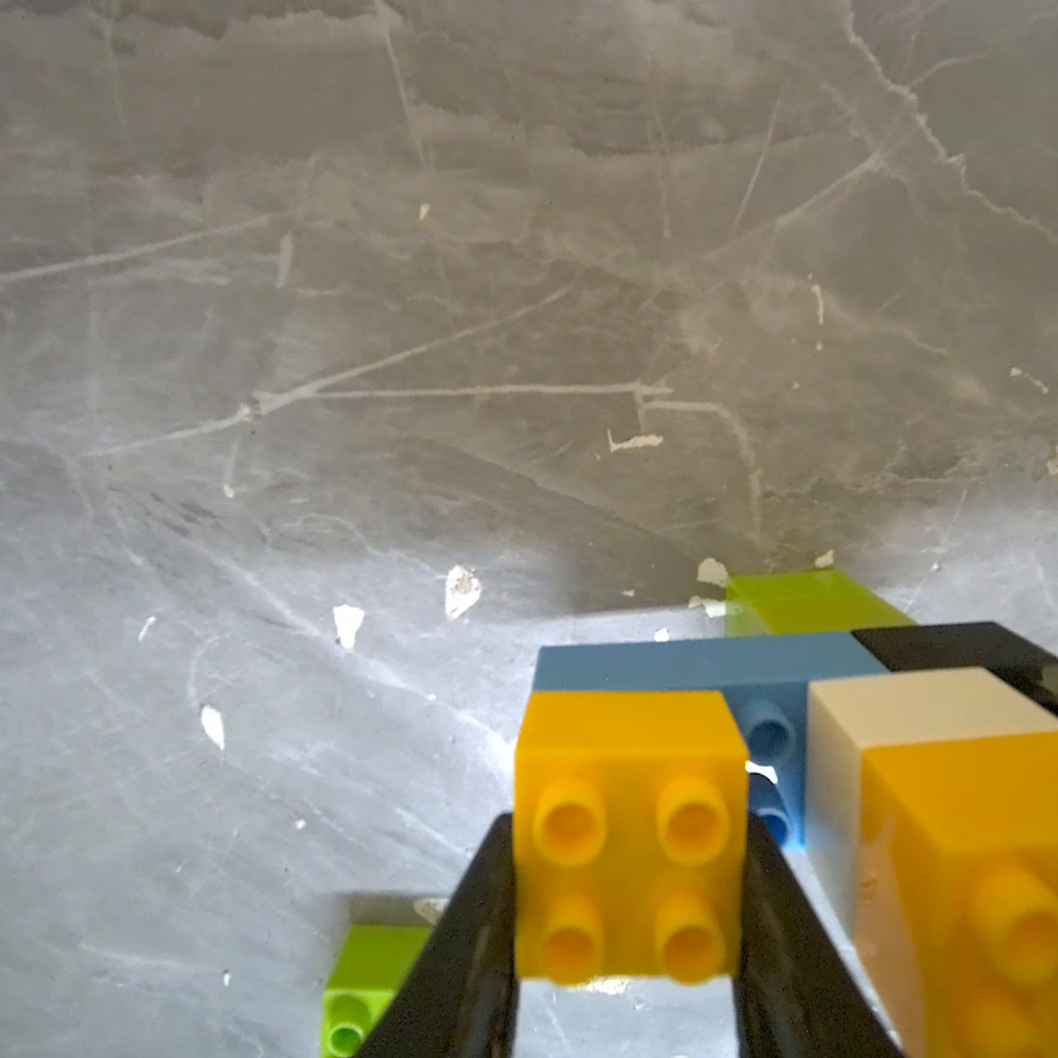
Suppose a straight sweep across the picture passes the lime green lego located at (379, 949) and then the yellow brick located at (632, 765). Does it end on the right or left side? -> right
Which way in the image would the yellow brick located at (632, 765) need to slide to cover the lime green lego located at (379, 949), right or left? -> left
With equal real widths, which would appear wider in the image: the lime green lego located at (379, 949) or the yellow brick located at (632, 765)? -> the yellow brick
